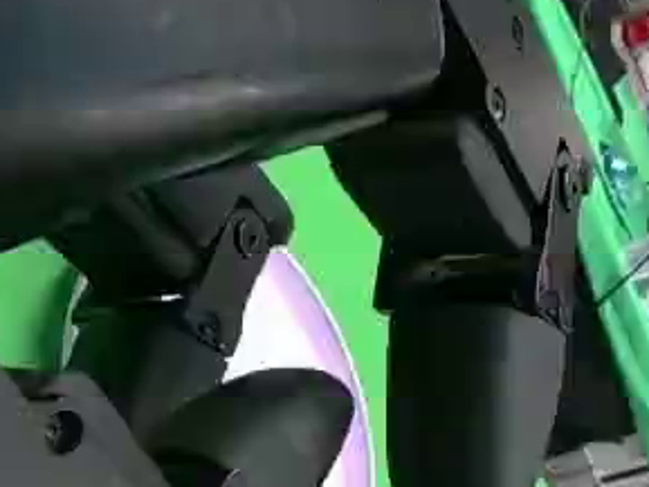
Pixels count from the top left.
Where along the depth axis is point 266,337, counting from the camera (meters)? 0.438 m
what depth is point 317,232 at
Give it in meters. 0.536 m
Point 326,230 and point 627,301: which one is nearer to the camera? Point 326,230
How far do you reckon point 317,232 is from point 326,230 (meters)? 0.014 m
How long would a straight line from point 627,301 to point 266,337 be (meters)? 0.612 m
